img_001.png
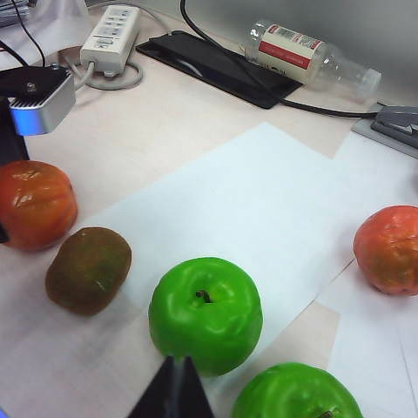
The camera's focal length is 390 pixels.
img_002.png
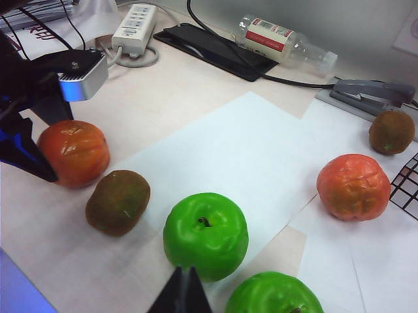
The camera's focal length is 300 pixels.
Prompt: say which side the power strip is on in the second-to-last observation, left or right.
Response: left

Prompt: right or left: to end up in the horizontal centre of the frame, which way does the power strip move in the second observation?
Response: right

